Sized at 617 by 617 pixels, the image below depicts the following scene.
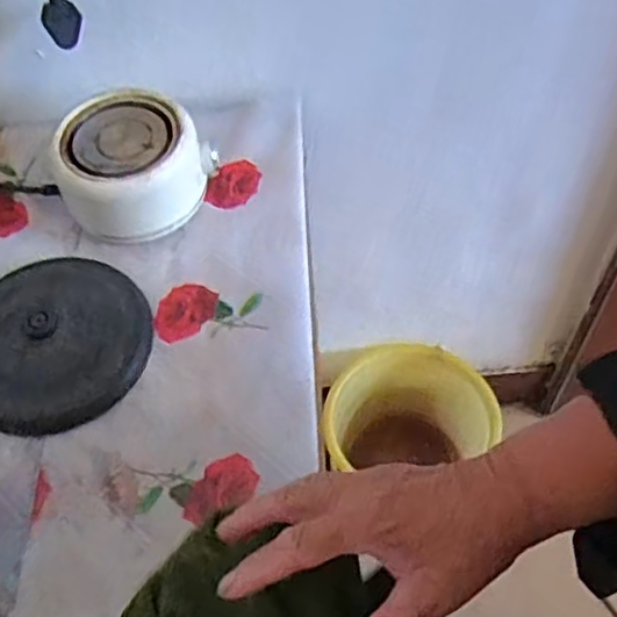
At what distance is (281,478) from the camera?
499 mm

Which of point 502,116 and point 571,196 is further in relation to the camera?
point 571,196

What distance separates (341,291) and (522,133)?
11.39 inches

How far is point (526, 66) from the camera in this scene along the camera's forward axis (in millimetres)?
764

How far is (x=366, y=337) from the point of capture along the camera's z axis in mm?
1028

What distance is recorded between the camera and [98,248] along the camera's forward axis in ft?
2.03

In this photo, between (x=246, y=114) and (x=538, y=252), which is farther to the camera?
(x=538, y=252)

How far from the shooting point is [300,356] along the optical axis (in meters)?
0.55

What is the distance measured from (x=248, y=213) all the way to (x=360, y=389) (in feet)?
1.78

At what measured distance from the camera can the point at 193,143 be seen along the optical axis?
60.6cm

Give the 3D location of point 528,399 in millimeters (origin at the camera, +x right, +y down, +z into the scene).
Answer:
(373, 154, 1235)

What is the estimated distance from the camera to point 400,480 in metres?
0.34

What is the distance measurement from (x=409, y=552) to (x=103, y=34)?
1.791 ft

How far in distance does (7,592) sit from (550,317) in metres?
0.80

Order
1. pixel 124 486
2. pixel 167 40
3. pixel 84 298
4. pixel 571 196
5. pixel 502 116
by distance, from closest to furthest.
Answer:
pixel 124 486
pixel 84 298
pixel 167 40
pixel 502 116
pixel 571 196

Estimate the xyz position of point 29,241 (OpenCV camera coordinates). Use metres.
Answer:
(-0.238, -0.057, 0.631)

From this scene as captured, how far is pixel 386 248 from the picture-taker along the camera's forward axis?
916 mm

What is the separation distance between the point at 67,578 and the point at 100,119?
35.2 cm

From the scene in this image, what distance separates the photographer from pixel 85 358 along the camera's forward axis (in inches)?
21.25

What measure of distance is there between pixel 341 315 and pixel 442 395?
0.794 ft

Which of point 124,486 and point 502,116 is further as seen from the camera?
point 502,116

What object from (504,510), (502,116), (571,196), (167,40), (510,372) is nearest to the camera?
(504,510)

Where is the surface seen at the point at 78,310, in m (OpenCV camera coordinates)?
(-0.176, 0.002, 0.562)
